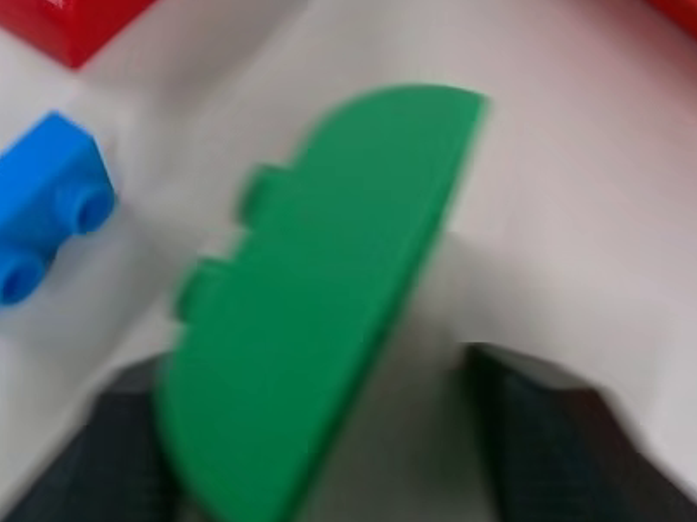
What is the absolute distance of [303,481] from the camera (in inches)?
2.67

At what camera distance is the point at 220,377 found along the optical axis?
0.232 feet

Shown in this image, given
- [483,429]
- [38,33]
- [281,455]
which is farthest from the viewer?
[38,33]

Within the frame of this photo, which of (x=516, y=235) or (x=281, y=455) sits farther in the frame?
(x=516, y=235)

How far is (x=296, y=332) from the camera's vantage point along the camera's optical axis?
7.1cm

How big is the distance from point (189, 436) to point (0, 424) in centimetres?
4.9

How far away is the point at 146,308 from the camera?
111 mm

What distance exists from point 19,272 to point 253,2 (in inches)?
3.05

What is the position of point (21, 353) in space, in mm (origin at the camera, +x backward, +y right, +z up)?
(-106, -53, -15)

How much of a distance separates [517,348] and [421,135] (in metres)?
0.041

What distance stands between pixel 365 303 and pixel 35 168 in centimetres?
6.3

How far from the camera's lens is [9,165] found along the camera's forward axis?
0.344 feet

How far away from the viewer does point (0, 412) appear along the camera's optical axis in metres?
0.101

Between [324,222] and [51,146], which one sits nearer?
[324,222]

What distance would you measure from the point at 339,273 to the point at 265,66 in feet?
0.251

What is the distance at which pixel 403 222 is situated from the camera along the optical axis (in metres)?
0.079

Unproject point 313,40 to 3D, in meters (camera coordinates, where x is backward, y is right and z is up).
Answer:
(-0.142, -0.007, 0.045)

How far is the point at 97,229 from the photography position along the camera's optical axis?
0.383ft

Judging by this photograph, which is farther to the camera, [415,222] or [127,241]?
[127,241]

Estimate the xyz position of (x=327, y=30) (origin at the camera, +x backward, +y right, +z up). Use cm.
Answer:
(-14.4, -0.4, 4.7)

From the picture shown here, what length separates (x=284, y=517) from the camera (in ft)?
0.216

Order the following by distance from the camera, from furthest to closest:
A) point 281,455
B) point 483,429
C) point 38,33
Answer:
point 38,33
point 483,429
point 281,455

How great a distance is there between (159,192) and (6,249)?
0.096ft
